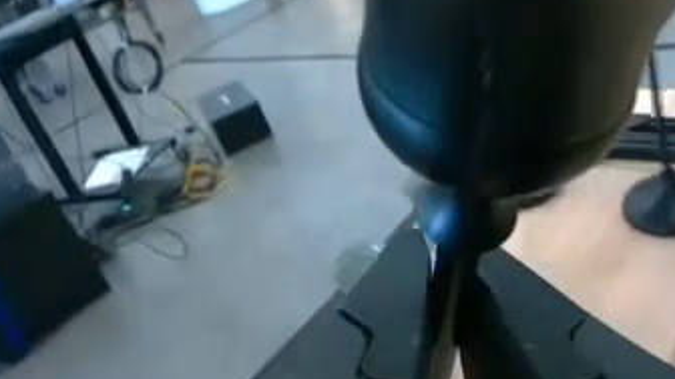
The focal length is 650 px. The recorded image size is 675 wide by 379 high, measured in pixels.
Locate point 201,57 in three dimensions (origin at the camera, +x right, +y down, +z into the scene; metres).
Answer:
(-1.039, -1.033, 5.062)

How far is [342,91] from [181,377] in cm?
198.4

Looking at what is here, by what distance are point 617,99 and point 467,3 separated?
0.02m

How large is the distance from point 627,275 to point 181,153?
3179mm

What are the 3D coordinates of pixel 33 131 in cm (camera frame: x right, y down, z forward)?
(-141.5, -27.8, 312.3)

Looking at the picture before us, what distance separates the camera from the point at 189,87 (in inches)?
177.68

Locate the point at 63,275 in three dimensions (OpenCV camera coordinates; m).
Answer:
(-1.026, 0.320, 2.547)

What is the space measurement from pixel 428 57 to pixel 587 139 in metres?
0.02

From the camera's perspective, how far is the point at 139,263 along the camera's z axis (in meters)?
2.78

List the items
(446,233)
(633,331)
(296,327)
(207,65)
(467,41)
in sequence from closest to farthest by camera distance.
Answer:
(467,41), (446,233), (633,331), (296,327), (207,65)

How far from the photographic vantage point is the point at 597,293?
1.378 ft

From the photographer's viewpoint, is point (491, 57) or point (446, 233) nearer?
point (491, 57)

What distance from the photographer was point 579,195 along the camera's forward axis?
0.51 m

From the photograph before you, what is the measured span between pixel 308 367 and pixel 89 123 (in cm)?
435.5

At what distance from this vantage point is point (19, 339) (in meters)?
2.46

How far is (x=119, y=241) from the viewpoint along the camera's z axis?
118.09 inches

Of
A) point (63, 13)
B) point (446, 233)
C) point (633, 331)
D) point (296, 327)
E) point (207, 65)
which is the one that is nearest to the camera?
point (446, 233)

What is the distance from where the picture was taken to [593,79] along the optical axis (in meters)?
0.07

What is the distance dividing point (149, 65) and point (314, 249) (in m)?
1.48

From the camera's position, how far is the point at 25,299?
245.5 cm

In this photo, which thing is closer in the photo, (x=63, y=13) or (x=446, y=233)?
(x=446, y=233)

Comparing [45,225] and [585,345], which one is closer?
[585,345]

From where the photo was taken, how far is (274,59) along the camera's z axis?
4517 mm
